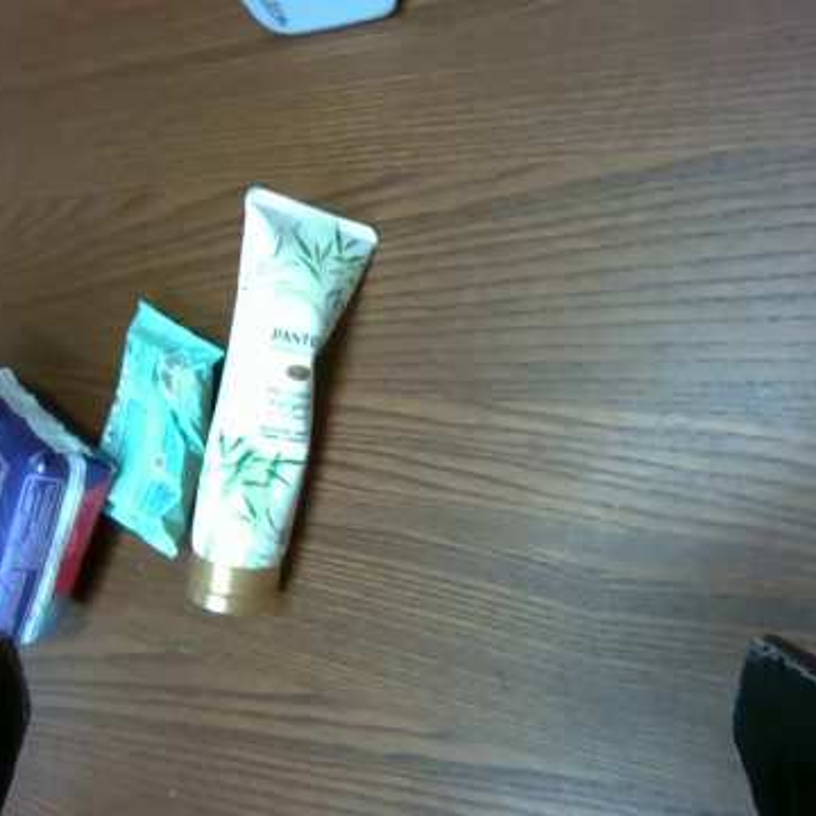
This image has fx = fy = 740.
Turn this picture upside down. Is the white tube located at (304, 248) then on the left or right of the packet located at (153, 438)?
Answer:
Left
Turning the picture a quarter turn clockwise, is the packet located at (153, 438) then above or below the white tube located at (304, 248)?
Answer:
Above
Measuring in pixels up from the bottom edge of the photo, is the packet located at (153, 438) at a lesser height than the white tube located at (304, 248)?
Answer:
Yes
